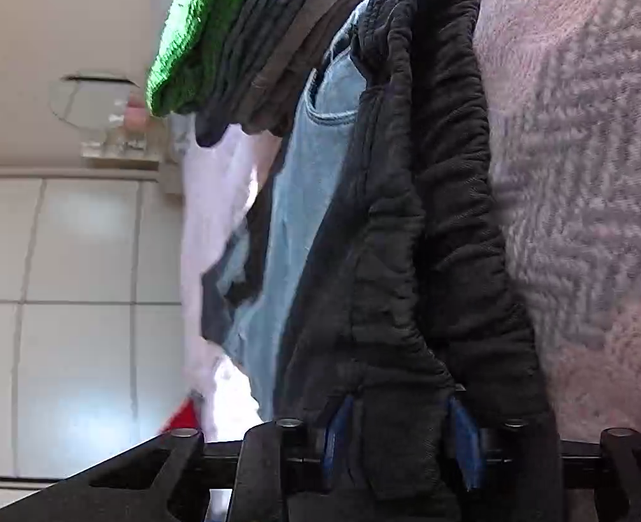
> Checking: how far is the spot at pixel (104, 376) from the spot at pixel (33, 54)?
A) 393.9 centimetres B) 164.9 centimetres C) 254.9 centimetres
B
> Can you tell how far the spot at pixel (226, 411) is from the camera?
A) 37.8 centimetres B) 69.7 centimetres
B
> Which one is deeper in the image, the spot at pixel (574, 473) or the spot at pixel (364, 336)?
A) the spot at pixel (574, 473) B) the spot at pixel (364, 336)
B
> Next: depth of the spot at pixel (104, 376) minus depth of the spot at pixel (621, 368).
A) 576.1 centimetres B) 124.3 centimetres C) 207.3 centimetres D) 345.5 centimetres
C
> Need to know if the spot at pixel (33, 54) is further from the camera than the spot at pixel (49, 147).
A) Yes B) No
B
> I'm wondering how far the spot at pixel (226, 411) is from the spot at pixel (574, 473).
A) 67.9 centimetres B) 116.8 centimetres C) 39.5 centimetres D) 200.8 centimetres
A
